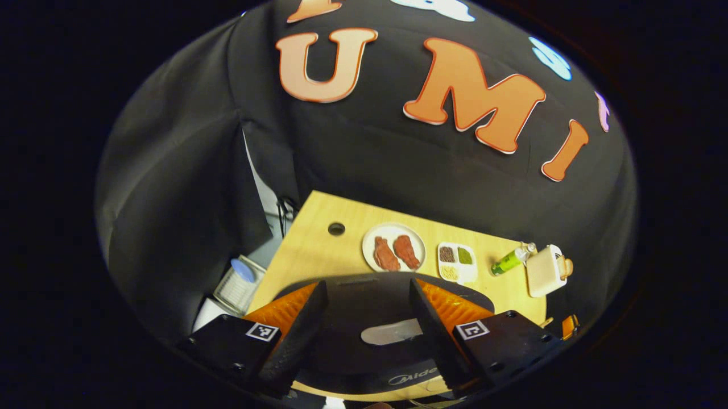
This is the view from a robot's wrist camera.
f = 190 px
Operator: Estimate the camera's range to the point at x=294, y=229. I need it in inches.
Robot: Estimated at 22.2 inches.
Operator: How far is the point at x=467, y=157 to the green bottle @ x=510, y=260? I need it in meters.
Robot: roughly 0.403 meters
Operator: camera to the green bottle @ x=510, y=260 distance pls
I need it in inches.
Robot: Maybe 16.6 inches.
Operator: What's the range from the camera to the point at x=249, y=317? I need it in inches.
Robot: It's 2.8 inches away.
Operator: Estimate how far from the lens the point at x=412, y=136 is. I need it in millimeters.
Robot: The point at x=412, y=136 sits about 452 millimeters away.
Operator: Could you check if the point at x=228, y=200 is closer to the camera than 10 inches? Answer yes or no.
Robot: No
